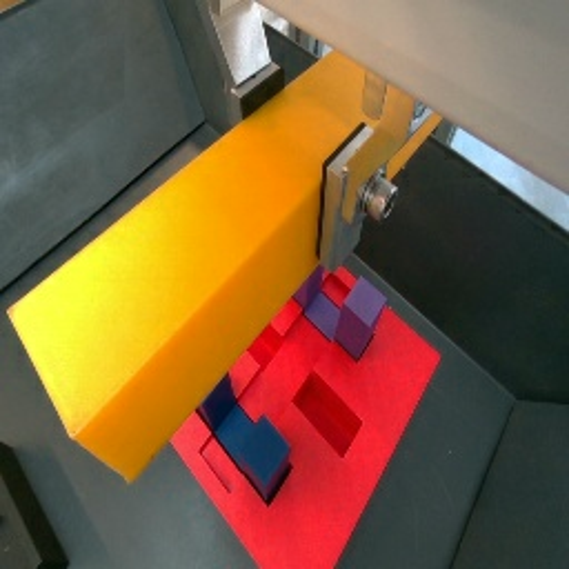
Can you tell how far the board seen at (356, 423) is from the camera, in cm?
34.4 centimeters
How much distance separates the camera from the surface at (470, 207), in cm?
33.4 centimeters
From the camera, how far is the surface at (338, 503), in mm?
302 millimeters
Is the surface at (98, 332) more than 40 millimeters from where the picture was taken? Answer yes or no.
yes
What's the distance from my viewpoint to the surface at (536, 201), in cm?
56.5 centimeters
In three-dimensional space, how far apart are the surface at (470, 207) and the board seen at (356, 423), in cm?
19.3 centimeters
